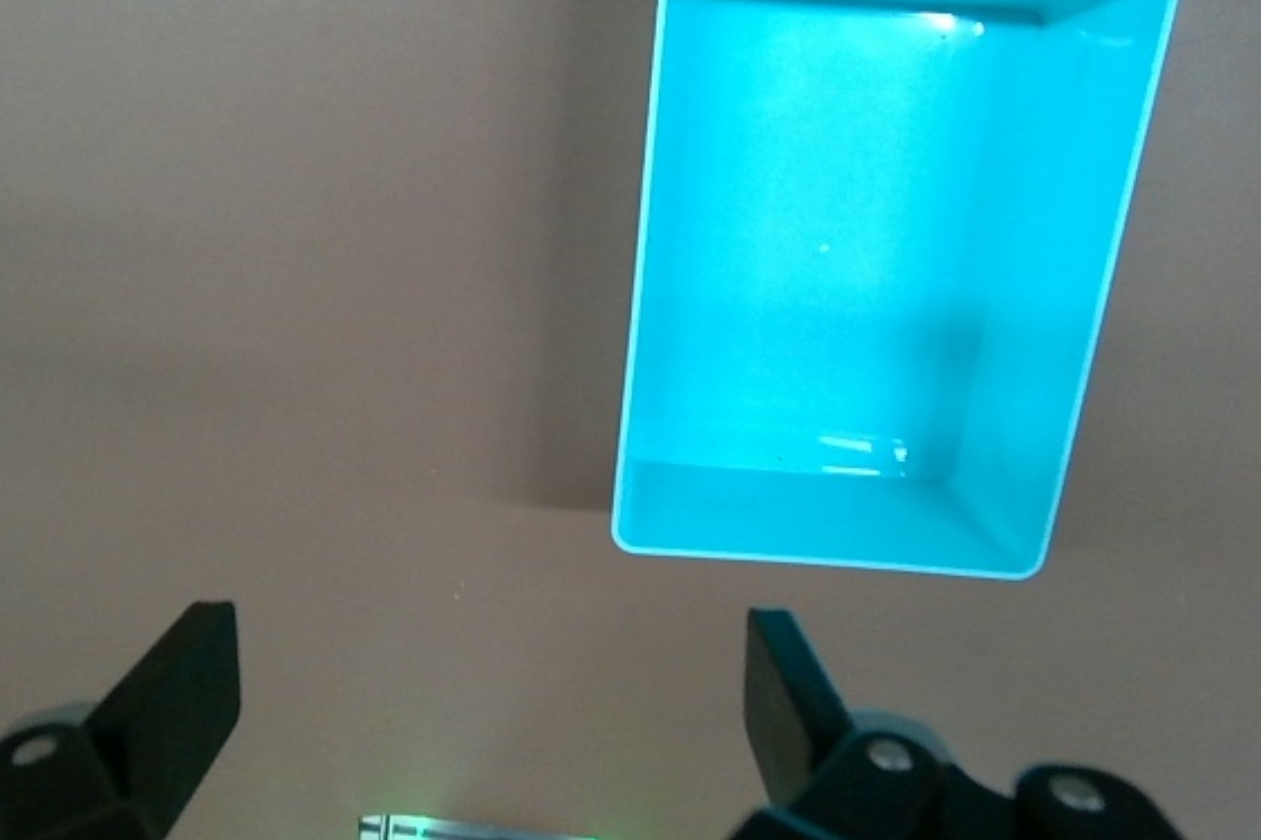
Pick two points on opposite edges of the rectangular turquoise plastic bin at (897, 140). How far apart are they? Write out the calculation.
Real size ≈ 24.8 cm
Edge pixels: (642, 237), (1110, 279)
Size in the image = √((1110 − 642)² + (279 − 237)²) = 470 px
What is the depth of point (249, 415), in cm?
57.6
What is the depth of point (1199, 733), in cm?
61.2
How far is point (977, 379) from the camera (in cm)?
53.8
